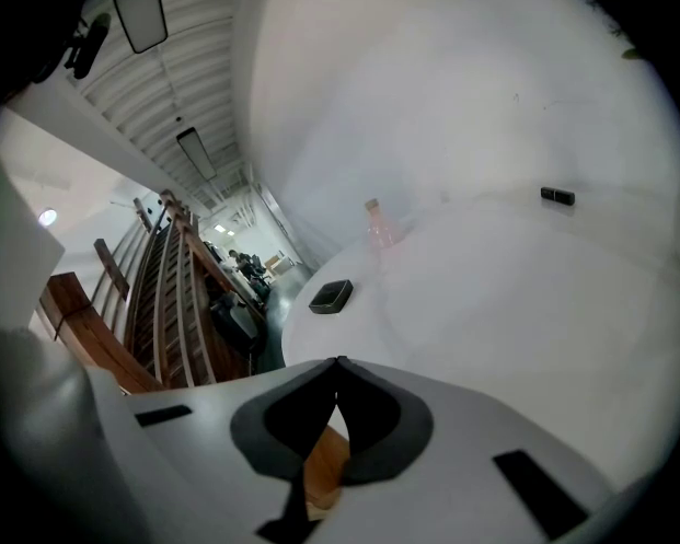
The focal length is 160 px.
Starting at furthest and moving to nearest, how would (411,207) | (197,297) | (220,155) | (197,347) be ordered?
(220,155), (197,297), (197,347), (411,207)

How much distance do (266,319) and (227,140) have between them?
2804 millimetres

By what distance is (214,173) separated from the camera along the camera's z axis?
1872mm

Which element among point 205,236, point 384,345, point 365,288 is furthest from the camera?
point 205,236

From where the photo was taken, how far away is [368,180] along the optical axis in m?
0.70

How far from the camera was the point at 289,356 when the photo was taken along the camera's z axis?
22.0 cm

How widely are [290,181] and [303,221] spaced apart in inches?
20.37

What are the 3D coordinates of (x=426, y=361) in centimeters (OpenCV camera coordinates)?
(7.6, 7.8, 12.3)

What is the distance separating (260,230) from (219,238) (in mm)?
1042

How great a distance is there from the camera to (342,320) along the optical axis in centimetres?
23.3

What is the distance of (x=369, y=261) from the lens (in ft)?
1.14

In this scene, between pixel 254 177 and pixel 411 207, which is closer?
pixel 411 207

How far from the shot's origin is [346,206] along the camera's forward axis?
986 mm

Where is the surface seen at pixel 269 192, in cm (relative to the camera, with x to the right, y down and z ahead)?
(-103.0, -118.9, 220.5)

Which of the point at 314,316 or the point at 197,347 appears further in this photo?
the point at 197,347

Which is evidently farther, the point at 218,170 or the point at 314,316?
the point at 218,170

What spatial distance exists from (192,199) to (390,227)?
11.902 ft

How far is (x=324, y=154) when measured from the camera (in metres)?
0.81

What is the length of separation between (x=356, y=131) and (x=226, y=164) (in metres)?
2.79

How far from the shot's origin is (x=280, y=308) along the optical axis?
248.8cm

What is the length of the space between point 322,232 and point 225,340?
55.13 inches

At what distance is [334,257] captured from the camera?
1.601ft

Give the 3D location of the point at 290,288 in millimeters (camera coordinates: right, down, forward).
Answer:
(-939, 312, 3059)
